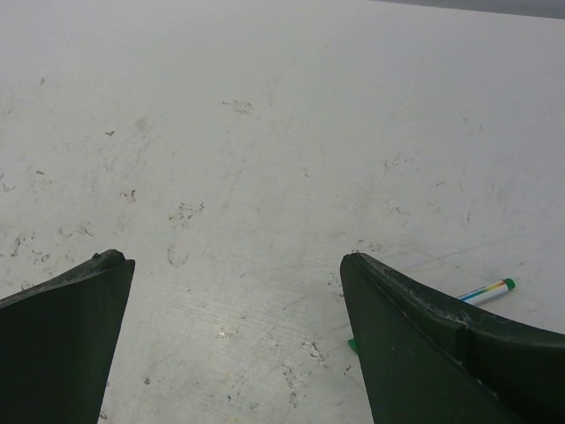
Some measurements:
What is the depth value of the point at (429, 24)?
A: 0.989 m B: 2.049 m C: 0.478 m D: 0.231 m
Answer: C
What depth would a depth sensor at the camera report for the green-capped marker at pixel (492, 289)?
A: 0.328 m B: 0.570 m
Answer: A
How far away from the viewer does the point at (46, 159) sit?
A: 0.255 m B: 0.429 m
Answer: B
